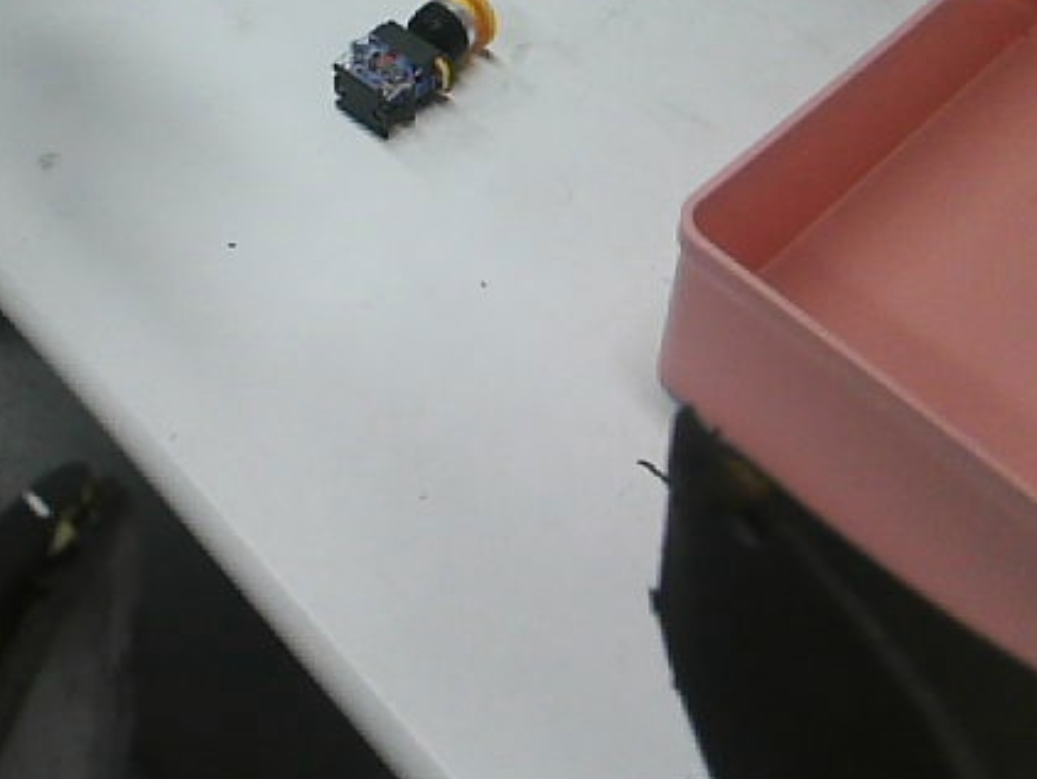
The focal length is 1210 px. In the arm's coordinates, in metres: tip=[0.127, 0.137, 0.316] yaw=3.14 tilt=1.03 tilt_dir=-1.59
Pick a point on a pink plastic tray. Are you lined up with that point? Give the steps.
Pink plastic tray: pixel (912, 325)
Where the gripper would land if lowered straight down: below the image
Gap right in the image: about 0.214 m
Gap up in the image: about 0.214 m
Image right, in the arm's axes = (cos(yaw), sin(yaw)) = (cos(3.14), sin(3.14)) = (-1.000, 0.002)
Image up, in the arm's axes = (-sin(yaw), cos(yaw)) = (-0.002, -1.000)
Move = gap right * image right + gap up * image up = 0.214 * (-1.000, 0.002) + 0.214 * (-0.002, -1.000) = (-0.214, -0.214) m
Target = tip + move = (0.127, 0.137) + (-0.214, -0.214) = (-0.087, -0.077) m
Distance to move = sqrt((-0.214)^2 + (-0.214)^2) = 0.303 m
Lined up (within 0.02 m)? 0.303 >= 0.02, so no
